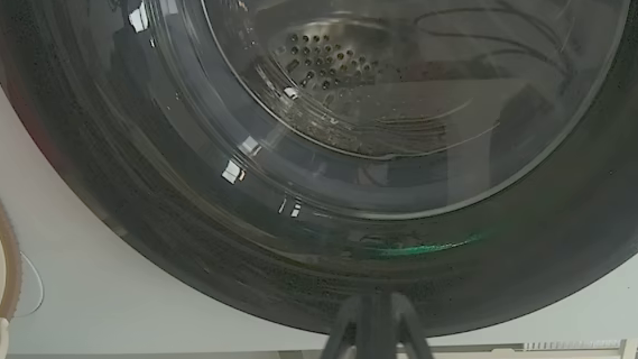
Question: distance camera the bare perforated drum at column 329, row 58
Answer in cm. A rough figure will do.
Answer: about 42 cm

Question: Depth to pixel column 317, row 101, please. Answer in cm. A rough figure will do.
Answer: about 43 cm

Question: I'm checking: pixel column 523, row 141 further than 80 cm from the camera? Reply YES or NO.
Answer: NO

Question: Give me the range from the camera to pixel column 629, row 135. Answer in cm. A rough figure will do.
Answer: about 34 cm

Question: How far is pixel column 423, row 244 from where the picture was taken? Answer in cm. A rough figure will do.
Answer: about 41 cm

